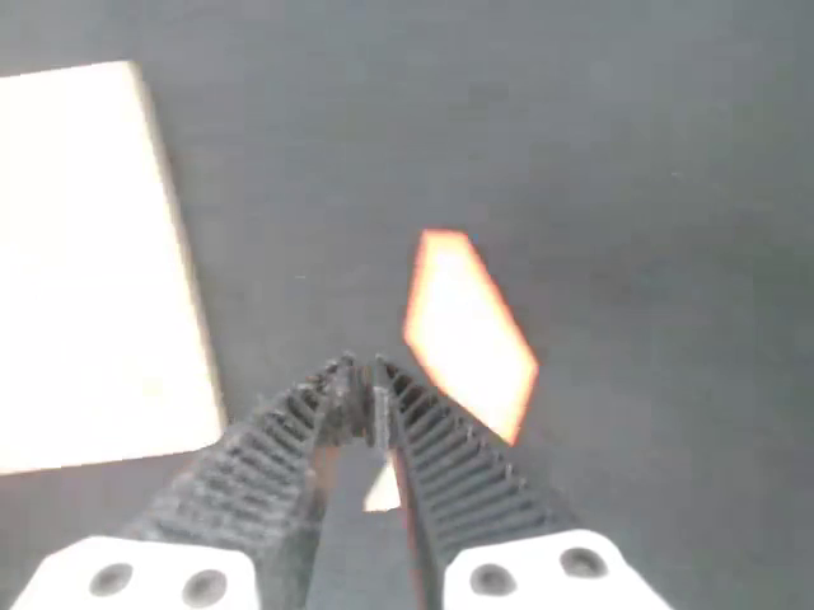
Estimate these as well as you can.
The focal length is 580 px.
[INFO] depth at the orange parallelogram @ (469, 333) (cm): 19
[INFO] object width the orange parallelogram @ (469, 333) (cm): 3
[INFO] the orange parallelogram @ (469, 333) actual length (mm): 69
